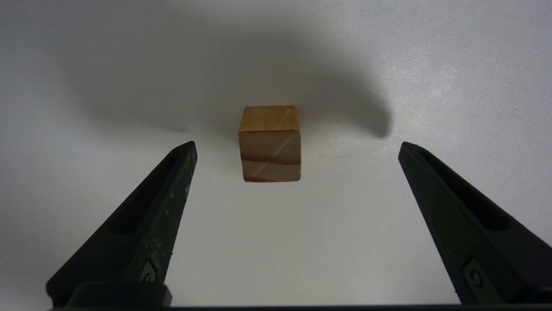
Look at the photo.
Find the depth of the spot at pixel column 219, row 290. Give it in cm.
22.0 centimeters
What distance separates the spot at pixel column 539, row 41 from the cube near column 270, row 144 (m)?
0.120 meters
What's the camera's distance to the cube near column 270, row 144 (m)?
0.113 meters
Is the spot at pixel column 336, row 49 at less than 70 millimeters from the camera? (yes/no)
no
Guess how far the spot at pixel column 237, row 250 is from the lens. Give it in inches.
7.6 inches
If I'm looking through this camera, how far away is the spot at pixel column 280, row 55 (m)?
0.121 meters
